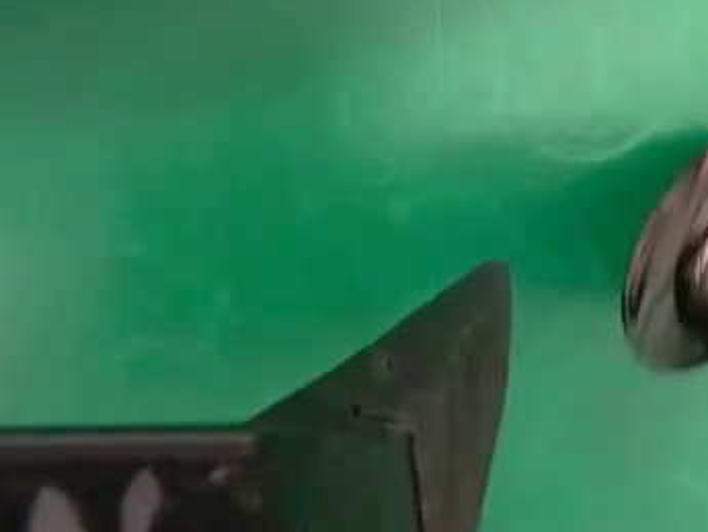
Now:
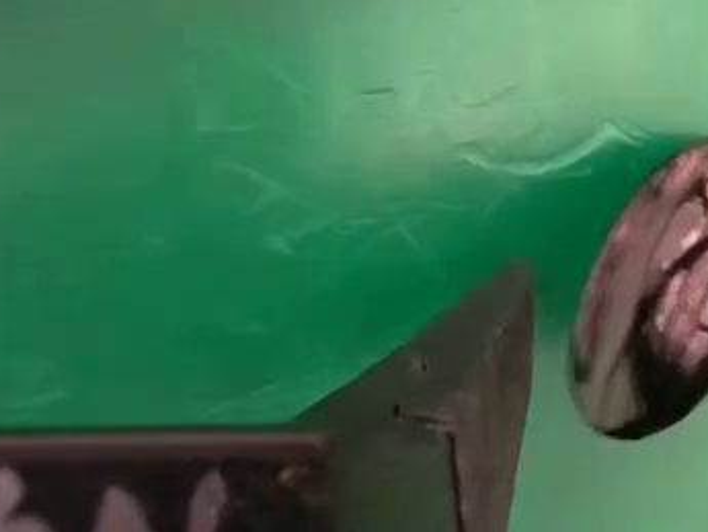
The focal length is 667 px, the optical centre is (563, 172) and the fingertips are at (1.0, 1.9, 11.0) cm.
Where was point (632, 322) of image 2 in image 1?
[674, 271]
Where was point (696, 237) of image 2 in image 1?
out of view
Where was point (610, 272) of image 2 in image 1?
[654, 235]
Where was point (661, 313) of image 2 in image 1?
[698, 265]
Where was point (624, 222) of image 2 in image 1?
[667, 197]
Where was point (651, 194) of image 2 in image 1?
[689, 174]
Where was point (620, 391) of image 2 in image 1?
[664, 328]
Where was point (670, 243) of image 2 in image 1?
[705, 215]
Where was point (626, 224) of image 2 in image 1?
[668, 199]
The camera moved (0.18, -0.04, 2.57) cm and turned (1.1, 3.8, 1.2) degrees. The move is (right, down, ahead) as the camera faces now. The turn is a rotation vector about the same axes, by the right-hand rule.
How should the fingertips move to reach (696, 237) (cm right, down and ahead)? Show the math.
Match in image 1: out of view, so can't triangulate
Depth ~ 11.0 cm
Right of the camera = (x - centre x) * depth / focal length = (696 - 563) * 11.0 / 667 = 2.2 cm
Down from the camera = (y - centre y) * depth / focal length = (237 - 172) * 11.0 / 667 = 1.1 cm
From the fingertips = (right, down, depth) - fingertips = (2.2, 1.1, 11.0) - (1.0, 1.9, 11.0) = (1.2, -0.8, 0.0) cm
Between the fingers? yes
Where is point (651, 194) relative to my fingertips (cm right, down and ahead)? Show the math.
Match in image 1: (689, 174)
Lens distortion: small
Without the rotation = (689, 174) rotated by (-1.1, -3.8, -1.2) degrees = (644, 185)
Parallax in y = 185 - 194 = -9 px, too small to triangulate
Depth ~ 11.1 cm
Right of the camera = (x - centre x) * depth / focal length = (651 - 563) * 11.1 / 667 = 1.5 cm
Down from the camera = (y - centre y) * depth / focal length = (194 - 172) * 11.1 / 667 = 0.4 cm
From the fingertips = (right, down, depth) - fingertips = (1.5, 0.4, 11.1) - (1.0, 1.9, 11.0) = (0.5, -1.5, 0.1) cm
Between the fingers? maybe
